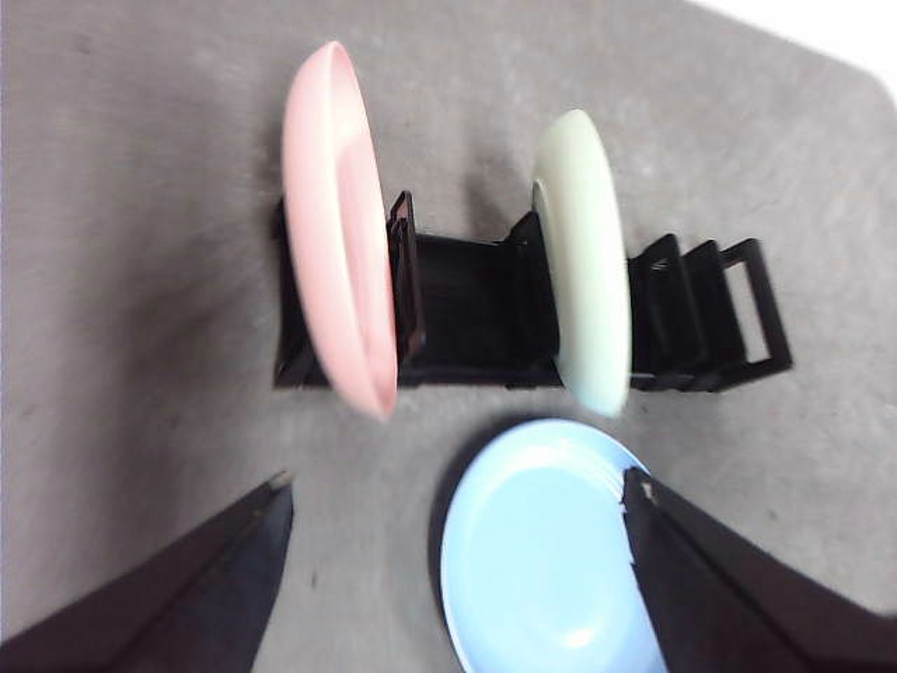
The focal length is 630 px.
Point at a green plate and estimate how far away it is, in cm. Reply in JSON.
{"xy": [589, 258], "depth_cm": 33.2}
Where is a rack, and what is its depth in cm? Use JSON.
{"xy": [701, 310], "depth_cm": 54.1}
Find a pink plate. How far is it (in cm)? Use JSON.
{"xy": [344, 300], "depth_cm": 26.9}
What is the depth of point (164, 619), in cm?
7.9
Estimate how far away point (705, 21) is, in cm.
79.5
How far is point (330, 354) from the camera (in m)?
0.283
